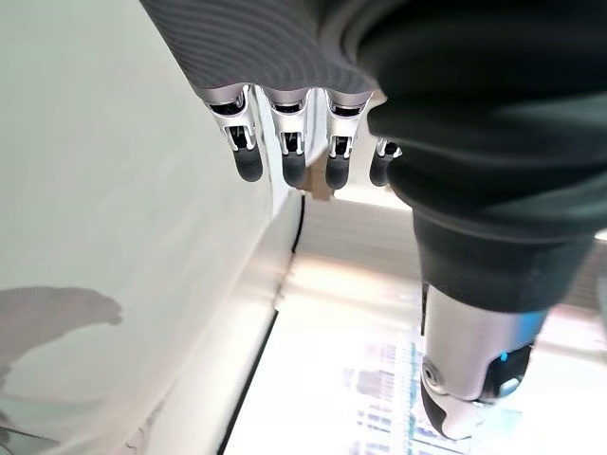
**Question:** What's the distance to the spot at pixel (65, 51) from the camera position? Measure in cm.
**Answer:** Somewhere near 23 centimetres.

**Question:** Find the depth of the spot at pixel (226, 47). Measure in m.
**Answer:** About 0.07 metres.

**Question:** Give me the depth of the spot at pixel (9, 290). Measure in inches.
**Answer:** It's 9 inches away.

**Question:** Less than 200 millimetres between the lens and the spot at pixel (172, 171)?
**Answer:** No.

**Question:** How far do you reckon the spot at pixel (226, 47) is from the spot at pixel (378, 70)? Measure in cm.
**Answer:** Roughly 4 centimetres in a straight line.

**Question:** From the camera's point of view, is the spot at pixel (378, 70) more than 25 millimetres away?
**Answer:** Yes.

